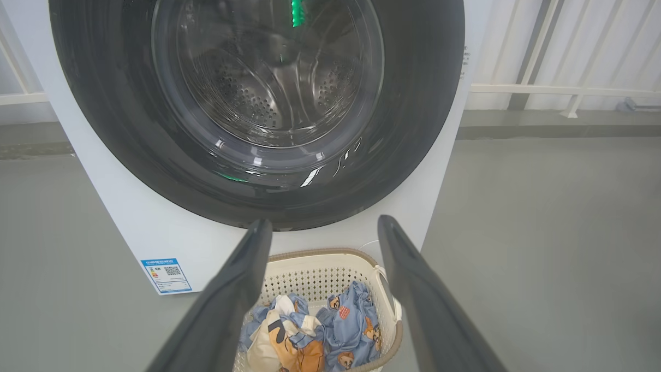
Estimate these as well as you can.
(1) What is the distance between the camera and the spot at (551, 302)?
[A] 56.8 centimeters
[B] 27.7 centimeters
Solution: A
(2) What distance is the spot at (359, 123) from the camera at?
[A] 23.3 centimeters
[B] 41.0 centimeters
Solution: B
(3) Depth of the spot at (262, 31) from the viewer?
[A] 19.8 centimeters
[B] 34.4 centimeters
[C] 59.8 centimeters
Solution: B
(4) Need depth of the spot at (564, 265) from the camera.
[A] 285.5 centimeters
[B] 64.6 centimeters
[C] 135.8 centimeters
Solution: B
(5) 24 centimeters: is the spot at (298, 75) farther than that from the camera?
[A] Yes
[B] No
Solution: A
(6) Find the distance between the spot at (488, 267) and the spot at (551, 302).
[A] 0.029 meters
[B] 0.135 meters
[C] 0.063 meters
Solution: B
